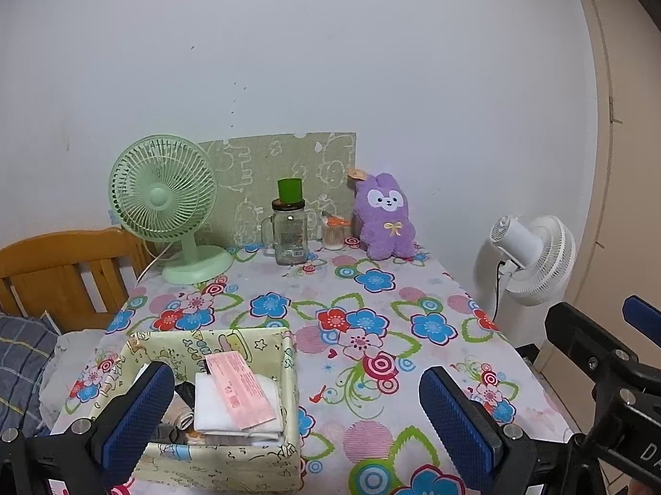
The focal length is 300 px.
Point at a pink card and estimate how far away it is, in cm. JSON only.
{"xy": [239, 389], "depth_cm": 27.4}
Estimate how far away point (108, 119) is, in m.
0.581
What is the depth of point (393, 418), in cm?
31.4
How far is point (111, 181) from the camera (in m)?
0.465
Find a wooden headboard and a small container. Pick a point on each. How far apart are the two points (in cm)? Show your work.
Wooden headboard: pixel (47, 272), depth ≈ 73.4 cm
Small container: pixel (285, 242), depth ≈ 63.8 cm
Gap in the image plane ≈ 80.9 cm
Depth gap = 73.4 - 63.8 = 9.6 cm
Total distance = √(gap in the image plane² + depth gap²) = √(80.9² + 9.6²) = 81.5 cm
